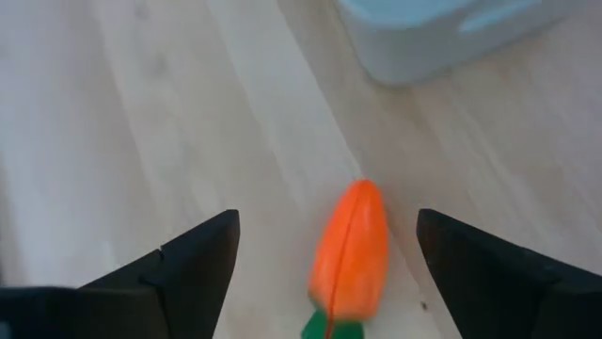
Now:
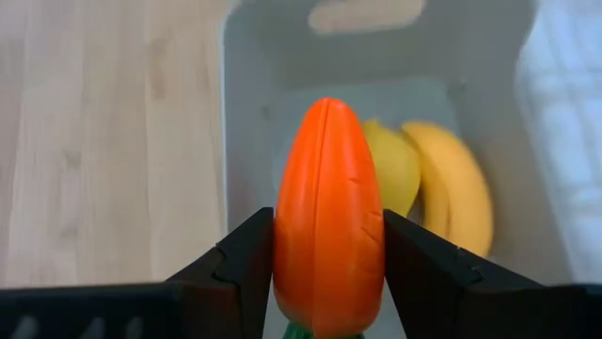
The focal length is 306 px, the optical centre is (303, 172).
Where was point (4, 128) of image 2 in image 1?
[89, 25]
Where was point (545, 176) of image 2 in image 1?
out of view
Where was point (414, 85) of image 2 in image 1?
out of view
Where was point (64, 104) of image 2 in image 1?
out of view
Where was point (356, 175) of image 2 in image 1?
moved
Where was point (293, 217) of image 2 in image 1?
moved
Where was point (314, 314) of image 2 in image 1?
moved
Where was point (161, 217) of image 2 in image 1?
[230, 31]
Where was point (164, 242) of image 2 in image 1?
[238, 47]
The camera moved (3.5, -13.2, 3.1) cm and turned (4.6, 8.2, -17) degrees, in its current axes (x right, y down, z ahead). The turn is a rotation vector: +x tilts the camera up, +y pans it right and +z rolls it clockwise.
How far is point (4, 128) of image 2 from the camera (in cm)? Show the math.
In image 1: (89, 25)
Lens distortion: small
With the camera's turn undone = (89, 25) rotated by (-4.6, -8.2, 17) degrees = (84, -25)
Shift in y = -25 − 128 = -153 px
Pixels from centre = -25 − 172 = -197 px
Depth = (focal length × move down − pixels from centre × move ahead) / shift = (306 × (-13.2) − (-197) × 3.1) / (-153) = (-4039.2 − (-610.7)) / (-153) = -3428.5 / (-153) = 22.4 cm
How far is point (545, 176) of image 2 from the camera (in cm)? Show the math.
In image 1: out of view, so can't triangulate
Estimated depth ≈ 14.3 cm
